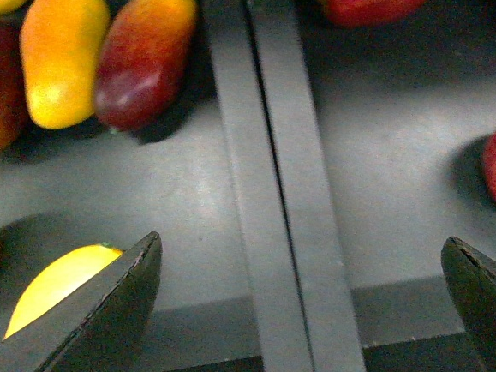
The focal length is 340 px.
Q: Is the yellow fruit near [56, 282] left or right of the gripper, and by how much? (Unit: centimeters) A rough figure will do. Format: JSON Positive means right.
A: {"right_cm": -15}
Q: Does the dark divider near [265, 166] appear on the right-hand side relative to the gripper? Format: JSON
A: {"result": false}
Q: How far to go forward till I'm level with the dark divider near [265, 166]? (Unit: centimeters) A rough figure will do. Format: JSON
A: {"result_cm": 10}
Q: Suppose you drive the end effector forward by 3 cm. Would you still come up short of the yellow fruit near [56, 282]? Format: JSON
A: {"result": true}
